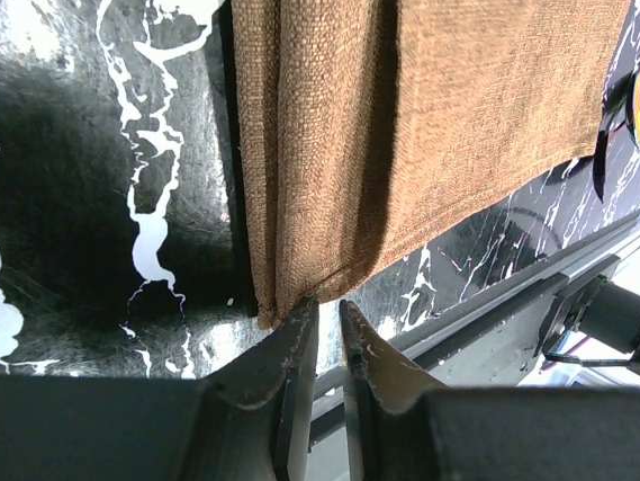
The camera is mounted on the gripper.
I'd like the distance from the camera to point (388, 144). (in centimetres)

13.9 centimetres

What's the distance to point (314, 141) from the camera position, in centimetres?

11.4 centimetres

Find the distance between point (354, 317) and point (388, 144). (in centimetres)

5.5 centimetres

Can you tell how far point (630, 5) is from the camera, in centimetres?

24.4 centimetres

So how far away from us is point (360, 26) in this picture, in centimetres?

11.1 centimetres

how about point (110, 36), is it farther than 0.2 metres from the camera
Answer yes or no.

no

